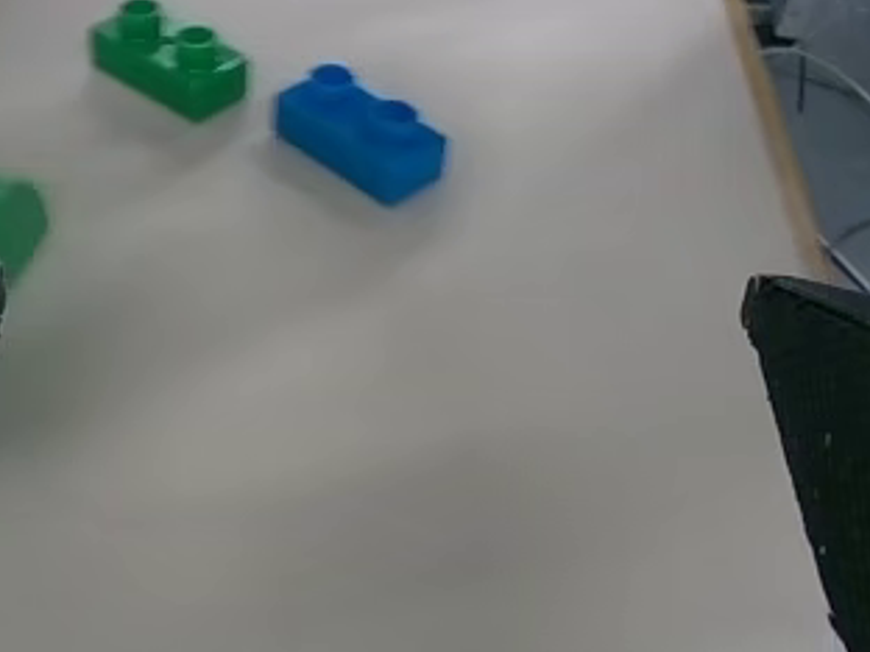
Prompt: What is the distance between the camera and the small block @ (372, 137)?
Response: 8 inches

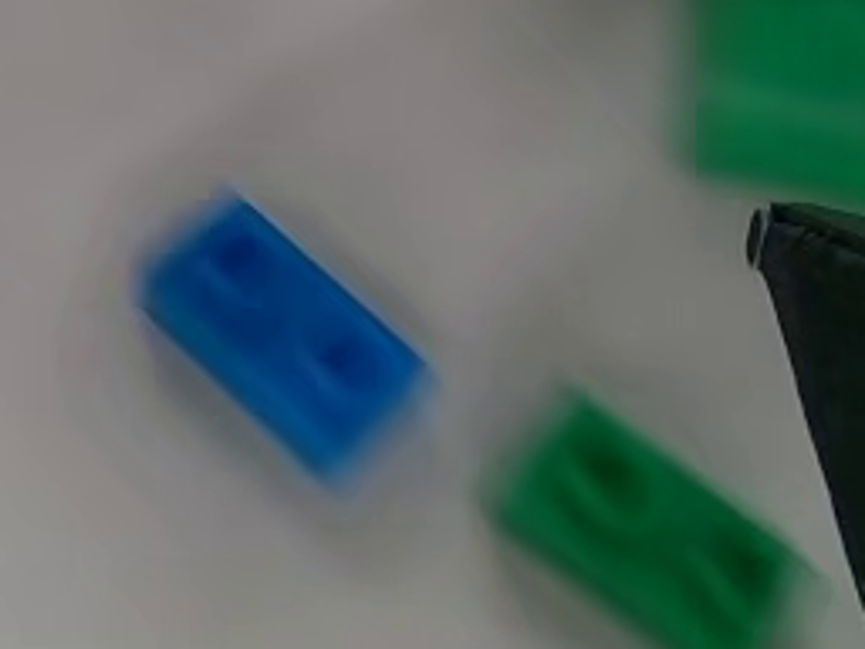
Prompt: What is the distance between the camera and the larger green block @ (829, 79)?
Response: 7 inches

